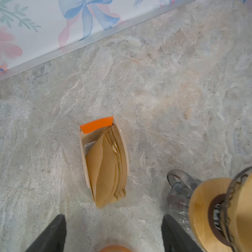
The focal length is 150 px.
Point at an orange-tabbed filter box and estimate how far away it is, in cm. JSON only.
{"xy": [97, 125], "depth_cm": 22.9}
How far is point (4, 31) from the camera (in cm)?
33.0
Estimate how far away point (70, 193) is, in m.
0.303
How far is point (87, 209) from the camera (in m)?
0.296
